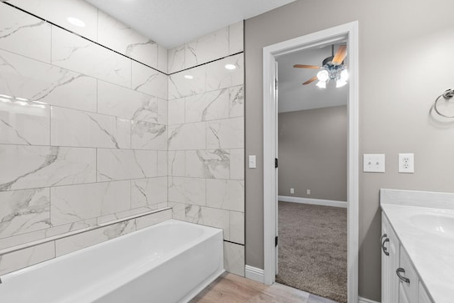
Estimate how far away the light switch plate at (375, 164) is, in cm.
158.6
